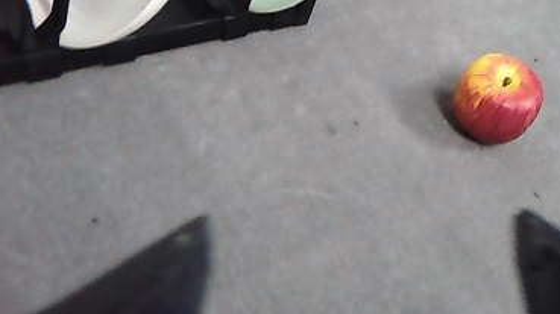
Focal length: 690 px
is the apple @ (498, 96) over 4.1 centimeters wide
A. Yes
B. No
A

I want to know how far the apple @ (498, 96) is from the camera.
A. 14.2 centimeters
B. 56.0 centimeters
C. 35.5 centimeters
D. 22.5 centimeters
B

